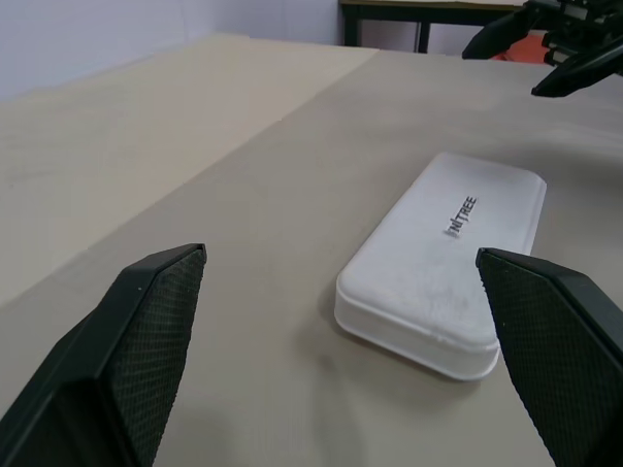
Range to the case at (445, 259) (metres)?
around 0.213 metres
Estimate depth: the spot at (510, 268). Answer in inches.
around 3.5 inches
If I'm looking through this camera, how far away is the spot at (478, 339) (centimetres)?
around 17.0 centimetres
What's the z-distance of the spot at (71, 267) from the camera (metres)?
around 0.259 metres
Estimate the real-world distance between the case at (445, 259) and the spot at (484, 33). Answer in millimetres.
around 220 millimetres
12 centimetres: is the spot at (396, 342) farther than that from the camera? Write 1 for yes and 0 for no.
1
